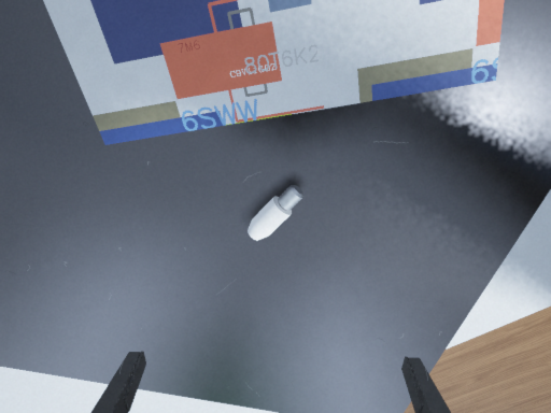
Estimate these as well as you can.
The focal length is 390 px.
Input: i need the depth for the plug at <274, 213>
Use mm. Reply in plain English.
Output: It's 221 mm away.
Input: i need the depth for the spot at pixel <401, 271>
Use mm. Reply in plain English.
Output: It's 256 mm away.
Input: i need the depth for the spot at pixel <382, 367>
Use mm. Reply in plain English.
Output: It's 306 mm away.
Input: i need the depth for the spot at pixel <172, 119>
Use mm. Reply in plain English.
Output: It's 210 mm away.
